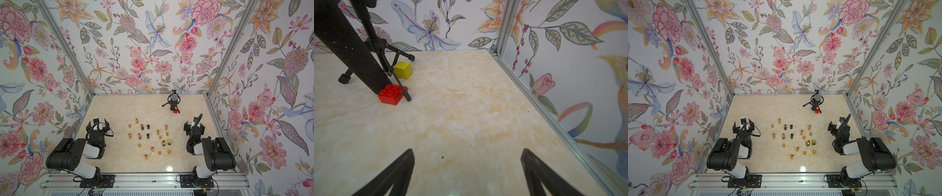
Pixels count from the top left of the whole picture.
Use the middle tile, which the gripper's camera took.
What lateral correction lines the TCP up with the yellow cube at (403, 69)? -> It comes to 15.6 centimetres to the left.
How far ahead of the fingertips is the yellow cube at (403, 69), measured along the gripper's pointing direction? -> The yellow cube at (403, 69) is 19.8 centimetres ahead.
